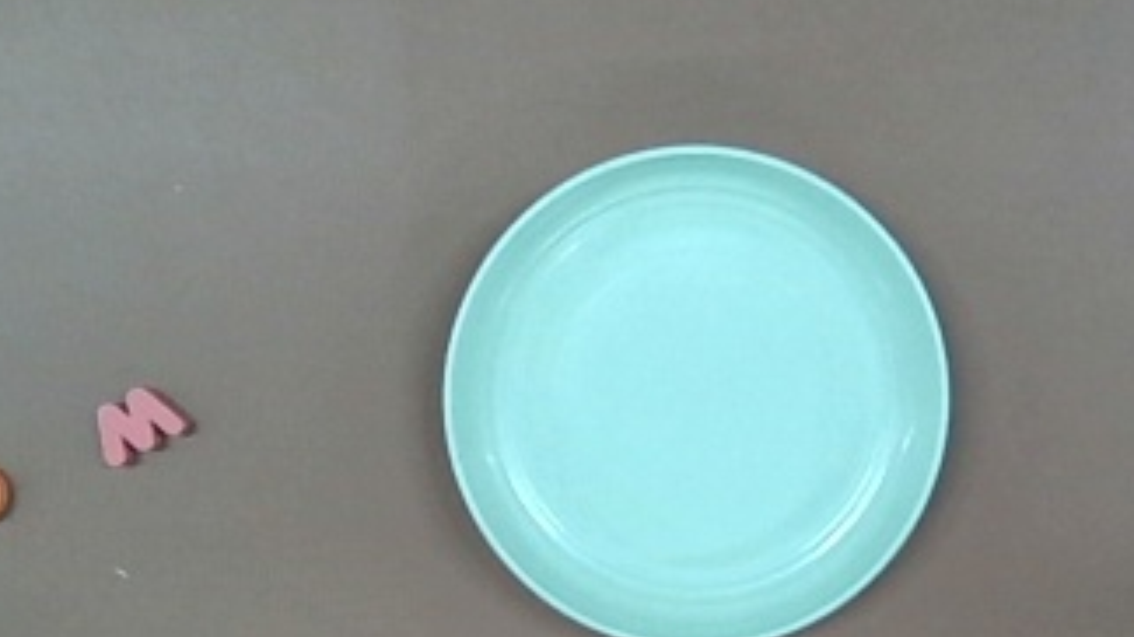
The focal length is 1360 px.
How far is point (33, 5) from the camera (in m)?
0.528
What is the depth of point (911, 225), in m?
0.548
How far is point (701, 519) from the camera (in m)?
0.562
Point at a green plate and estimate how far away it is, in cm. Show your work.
Position in the image: (694, 393)
Opposite edges: (442, 400), (950, 400)
Apparent size = 950 - 442 = 508 px
Physical size ≈ 20.0 cm
Depth = focal length * physical size / apparent size = 1360 * 20.0 / 508 = 53.5 cm
